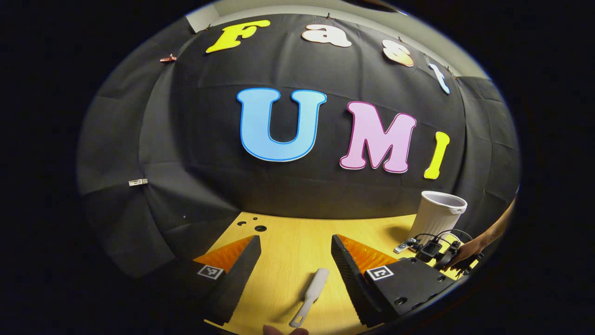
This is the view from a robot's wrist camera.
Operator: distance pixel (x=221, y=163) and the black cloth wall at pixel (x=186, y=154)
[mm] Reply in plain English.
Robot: distance from pixel (x=221, y=163) to the black cloth wall at pixel (x=186, y=154) is roughly 197 millimeters
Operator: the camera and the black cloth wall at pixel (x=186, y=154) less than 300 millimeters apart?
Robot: no
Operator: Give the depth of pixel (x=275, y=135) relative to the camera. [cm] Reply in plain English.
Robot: From where the picture was taken, pixel (x=275, y=135) is about 50.2 centimeters away.
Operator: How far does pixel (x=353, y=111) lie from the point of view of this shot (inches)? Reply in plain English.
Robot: Relative to the camera, pixel (x=353, y=111) sits at a depth of 18.9 inches.
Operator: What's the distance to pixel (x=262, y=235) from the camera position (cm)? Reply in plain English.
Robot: Looking through the camera, pixel (x=262, y=235) is about 52.6 centimeters away.
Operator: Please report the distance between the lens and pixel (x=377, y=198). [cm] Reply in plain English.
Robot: Pixel (x=377, y=198) is at a depth of 61.5 centimeters.
